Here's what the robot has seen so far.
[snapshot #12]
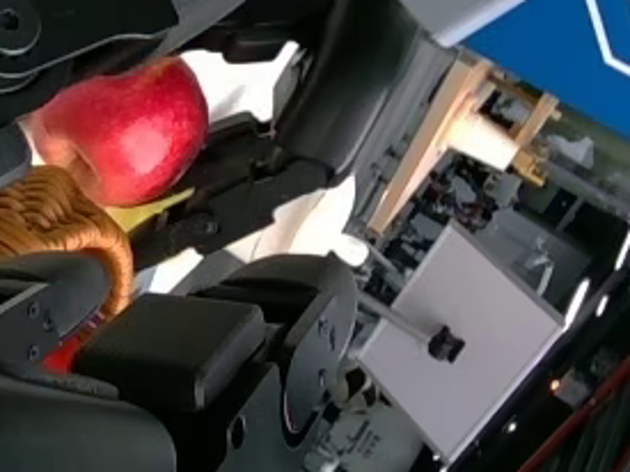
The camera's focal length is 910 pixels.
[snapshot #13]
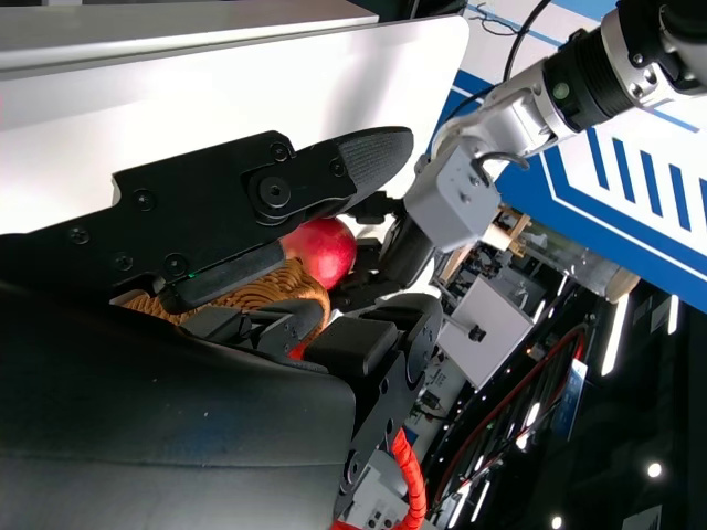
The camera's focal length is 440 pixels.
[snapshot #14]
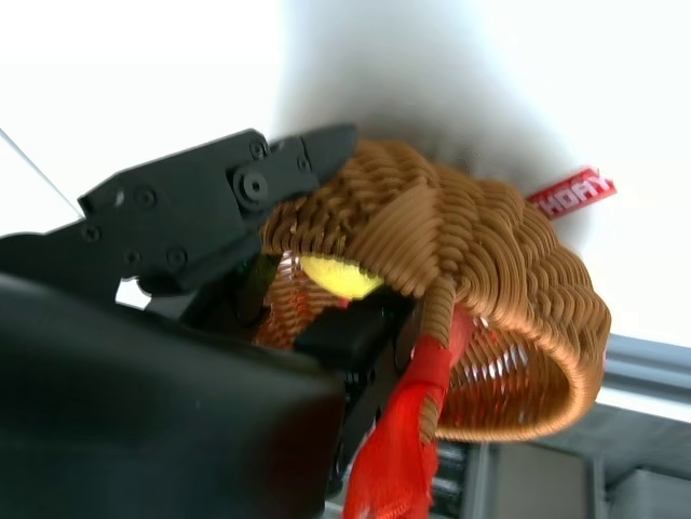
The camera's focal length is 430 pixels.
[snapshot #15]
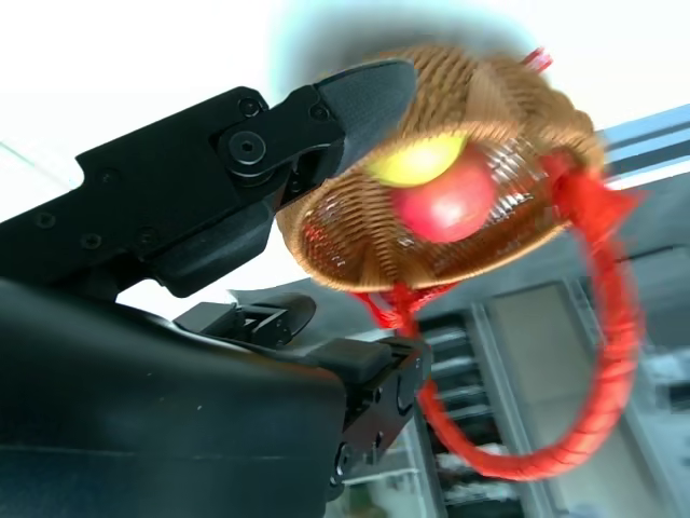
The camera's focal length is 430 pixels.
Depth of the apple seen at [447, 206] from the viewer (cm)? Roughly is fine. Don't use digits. twenty-six centimetres
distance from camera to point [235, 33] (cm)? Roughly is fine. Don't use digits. twenty-two centimetres
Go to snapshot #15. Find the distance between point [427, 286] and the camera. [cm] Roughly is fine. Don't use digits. thirty-three centimetres
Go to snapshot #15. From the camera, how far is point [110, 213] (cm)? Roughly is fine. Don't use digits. seven centimetres
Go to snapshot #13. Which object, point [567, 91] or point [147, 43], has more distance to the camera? point [567, 91]
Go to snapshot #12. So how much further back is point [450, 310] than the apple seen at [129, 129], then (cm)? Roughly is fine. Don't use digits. one hundred thirty-three centimetres
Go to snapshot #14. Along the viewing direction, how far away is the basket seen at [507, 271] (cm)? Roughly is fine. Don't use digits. fourteen centimetres
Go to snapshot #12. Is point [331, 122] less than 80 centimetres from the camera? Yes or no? yes
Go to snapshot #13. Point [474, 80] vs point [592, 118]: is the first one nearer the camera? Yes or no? no
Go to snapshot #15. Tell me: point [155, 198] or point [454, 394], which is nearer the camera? point [155, 198]
